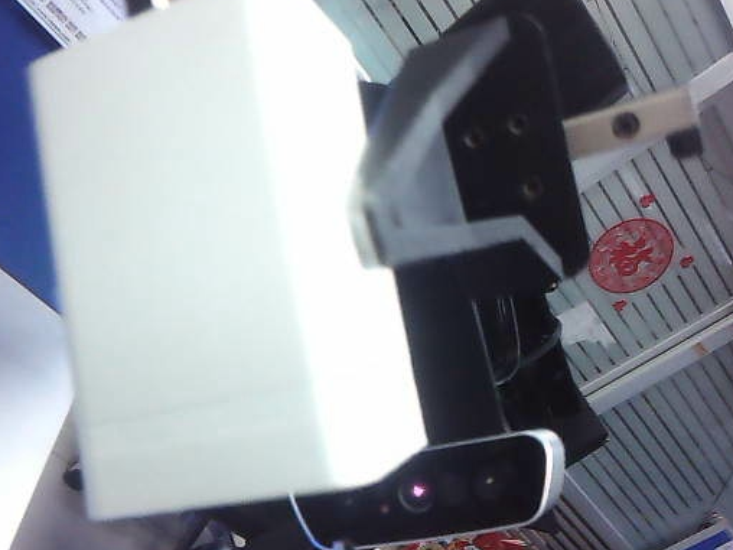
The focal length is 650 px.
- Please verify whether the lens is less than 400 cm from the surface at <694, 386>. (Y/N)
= Y
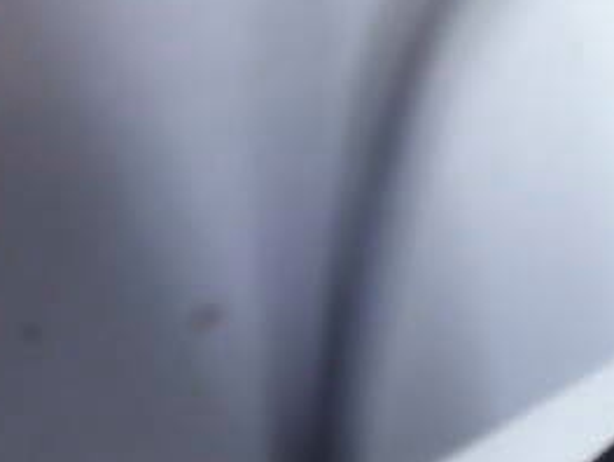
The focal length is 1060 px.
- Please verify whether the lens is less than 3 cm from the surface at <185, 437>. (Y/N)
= N
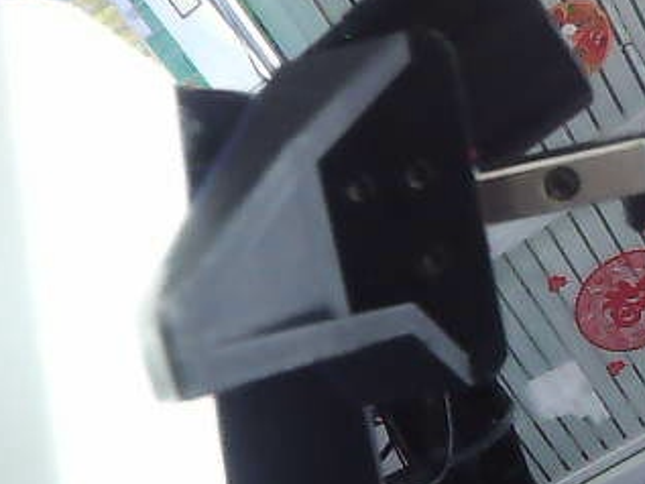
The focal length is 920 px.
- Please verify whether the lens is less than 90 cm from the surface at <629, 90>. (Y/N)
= N
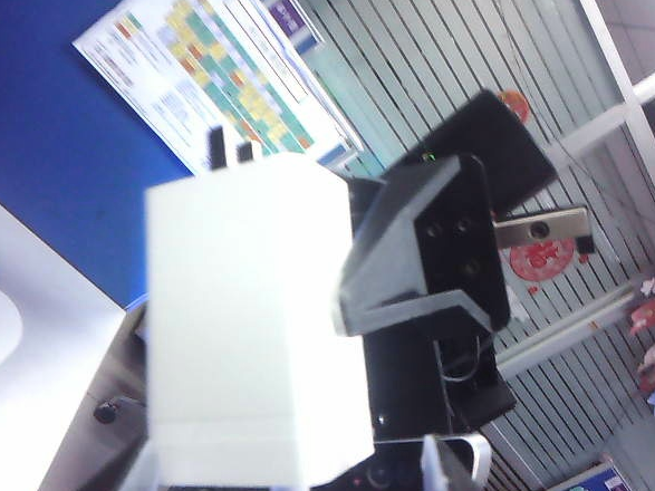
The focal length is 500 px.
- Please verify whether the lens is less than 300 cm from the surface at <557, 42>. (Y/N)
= Y
